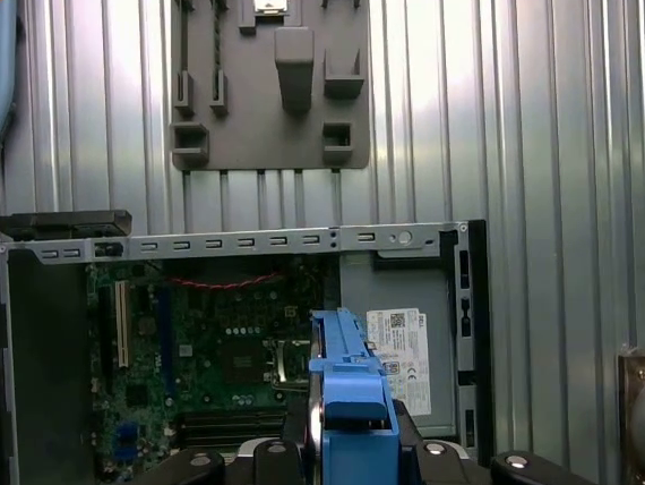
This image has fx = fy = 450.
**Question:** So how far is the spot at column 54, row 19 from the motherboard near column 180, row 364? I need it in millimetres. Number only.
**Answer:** 386

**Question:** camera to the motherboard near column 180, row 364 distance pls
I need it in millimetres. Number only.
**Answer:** 454

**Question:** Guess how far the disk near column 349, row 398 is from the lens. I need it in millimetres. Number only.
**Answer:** 121

